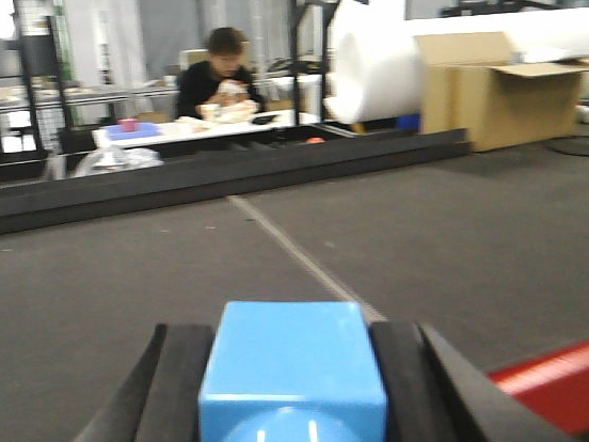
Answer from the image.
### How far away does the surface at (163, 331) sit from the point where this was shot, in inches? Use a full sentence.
The surface at (163, 331) appears at a camera distance of 4.3 inches.

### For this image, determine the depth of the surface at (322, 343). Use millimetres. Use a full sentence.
The depth of the surface at (322, 343) is 97 millimetres.

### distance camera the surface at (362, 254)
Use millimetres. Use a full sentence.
Seen from the camera, the surface at (362, 254) lies at a depth of 961 millimetres.

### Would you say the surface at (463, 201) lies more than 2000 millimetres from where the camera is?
nope

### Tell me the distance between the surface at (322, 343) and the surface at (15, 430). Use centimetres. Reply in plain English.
Straight-line distance, the surface at (322, 343) to the surface at (15, 430): 59.4 centimetres.

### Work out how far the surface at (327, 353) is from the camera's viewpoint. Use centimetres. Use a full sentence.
The camera is separated from the surface at (327, 353) by 9.4 centimetres.

